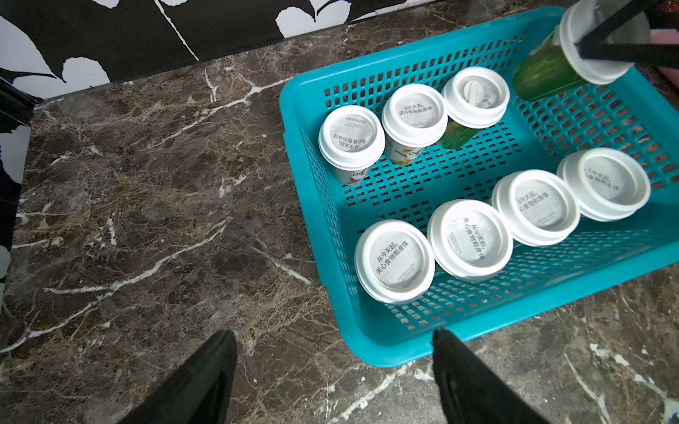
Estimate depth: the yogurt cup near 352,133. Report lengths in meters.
0.263

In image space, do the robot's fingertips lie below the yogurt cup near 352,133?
yes

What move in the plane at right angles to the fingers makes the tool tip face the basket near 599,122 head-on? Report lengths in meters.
right by 0.294, up by 0.046

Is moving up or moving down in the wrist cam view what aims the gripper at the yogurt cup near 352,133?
up

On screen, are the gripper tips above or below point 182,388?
above

